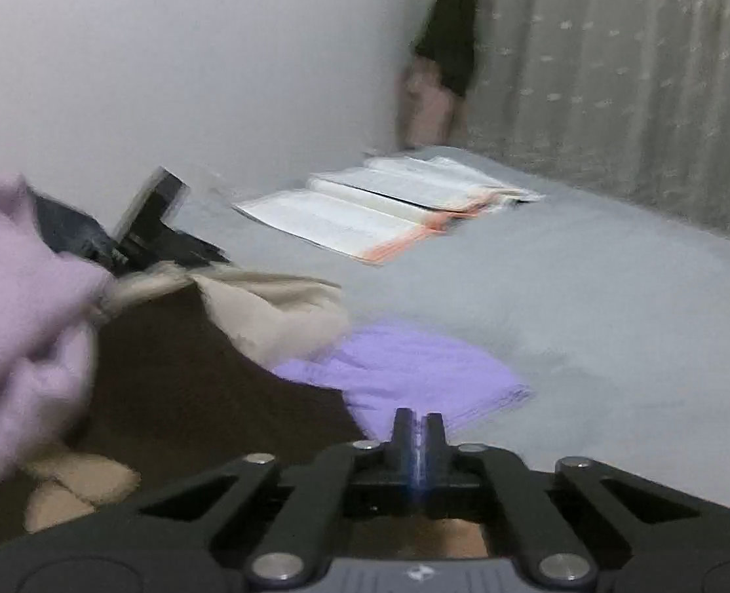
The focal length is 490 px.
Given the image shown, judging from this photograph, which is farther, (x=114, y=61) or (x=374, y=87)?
(x=374, y=87)

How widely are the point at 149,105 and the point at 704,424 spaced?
4.803 feet

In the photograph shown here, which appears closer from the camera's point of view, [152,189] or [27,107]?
[152,189]

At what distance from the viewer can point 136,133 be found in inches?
49.18

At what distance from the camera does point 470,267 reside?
0.661 meters

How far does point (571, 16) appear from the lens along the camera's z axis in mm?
1825

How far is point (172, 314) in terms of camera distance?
1.059ft

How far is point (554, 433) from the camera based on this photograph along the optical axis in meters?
0.350

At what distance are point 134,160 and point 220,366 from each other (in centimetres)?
120.7

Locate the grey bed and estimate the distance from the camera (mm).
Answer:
(645, 325), 524 mm

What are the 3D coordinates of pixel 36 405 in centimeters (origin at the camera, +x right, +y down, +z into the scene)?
(-17.1, 5.4, 20.6)

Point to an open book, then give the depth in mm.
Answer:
(389, 207), 841 mm

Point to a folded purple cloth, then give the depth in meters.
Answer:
(415, 374), 0.396 meters

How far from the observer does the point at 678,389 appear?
1.327 ft

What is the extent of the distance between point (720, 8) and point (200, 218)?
7.163ft

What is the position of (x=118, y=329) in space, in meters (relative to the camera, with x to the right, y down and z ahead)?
(-0.171, 0.021, 0.306)

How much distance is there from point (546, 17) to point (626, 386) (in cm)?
211.3

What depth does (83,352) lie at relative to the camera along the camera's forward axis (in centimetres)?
27.3

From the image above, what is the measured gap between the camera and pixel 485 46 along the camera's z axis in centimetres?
209.9

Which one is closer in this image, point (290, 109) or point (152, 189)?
point (152, 189)
